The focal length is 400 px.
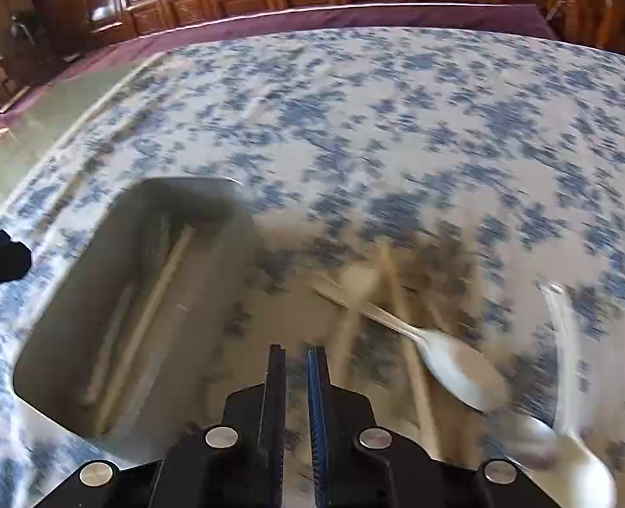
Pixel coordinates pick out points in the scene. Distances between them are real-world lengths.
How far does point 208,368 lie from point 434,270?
0.553ft

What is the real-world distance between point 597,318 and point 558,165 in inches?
6.50

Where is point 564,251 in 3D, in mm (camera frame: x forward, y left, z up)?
(262, -191, 3)

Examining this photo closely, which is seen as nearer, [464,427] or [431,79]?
[464,427]

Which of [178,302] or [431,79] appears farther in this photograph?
[431,79]

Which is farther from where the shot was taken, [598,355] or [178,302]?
[178,302]

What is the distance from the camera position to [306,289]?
28.4 cm

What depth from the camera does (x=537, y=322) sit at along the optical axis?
0.23m

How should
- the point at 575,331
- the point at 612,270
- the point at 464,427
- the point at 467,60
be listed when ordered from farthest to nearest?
the point at 467,60
the point at 612,270
the point at 575,331
the point at 464,427

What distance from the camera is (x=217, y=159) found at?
1.363ft

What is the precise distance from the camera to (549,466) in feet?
0.56

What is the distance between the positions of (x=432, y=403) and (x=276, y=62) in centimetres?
53.0

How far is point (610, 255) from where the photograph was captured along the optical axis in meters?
0.25

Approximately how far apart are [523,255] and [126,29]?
179.0 cm

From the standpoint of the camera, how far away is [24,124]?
0.72 meters

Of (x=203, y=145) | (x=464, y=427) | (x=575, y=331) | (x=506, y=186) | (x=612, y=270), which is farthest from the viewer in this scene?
(x=203, y=145)

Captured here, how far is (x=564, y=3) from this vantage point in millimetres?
744

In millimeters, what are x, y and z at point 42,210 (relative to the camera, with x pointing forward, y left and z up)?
(433, 348, 57)

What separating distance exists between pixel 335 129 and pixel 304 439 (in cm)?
30.4

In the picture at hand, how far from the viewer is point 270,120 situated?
1.466 ft

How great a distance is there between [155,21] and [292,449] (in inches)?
66.68

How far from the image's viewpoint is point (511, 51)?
0.49m

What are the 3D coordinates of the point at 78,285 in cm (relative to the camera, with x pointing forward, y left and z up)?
(27.3, 18.1, -2.4)
